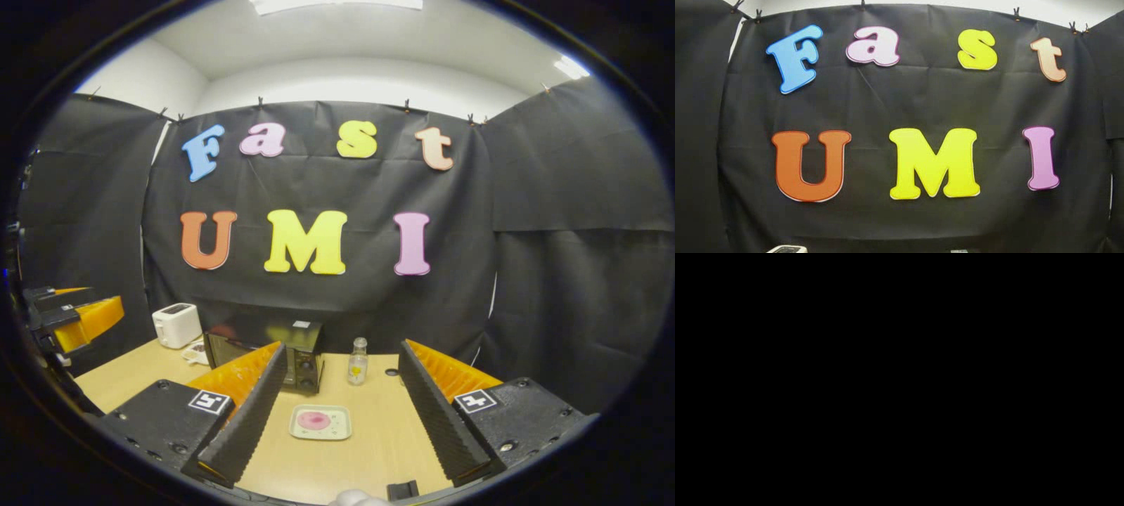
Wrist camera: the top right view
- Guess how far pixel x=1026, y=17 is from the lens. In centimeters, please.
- 110.5 centimeters
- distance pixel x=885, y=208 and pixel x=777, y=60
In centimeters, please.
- 85.2 centimeters
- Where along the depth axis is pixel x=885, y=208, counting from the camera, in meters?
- 0.826 meters
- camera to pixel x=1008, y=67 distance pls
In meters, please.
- 0.996 meters
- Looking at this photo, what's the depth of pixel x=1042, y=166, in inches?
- 33.6 inches
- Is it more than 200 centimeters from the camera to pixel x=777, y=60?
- no
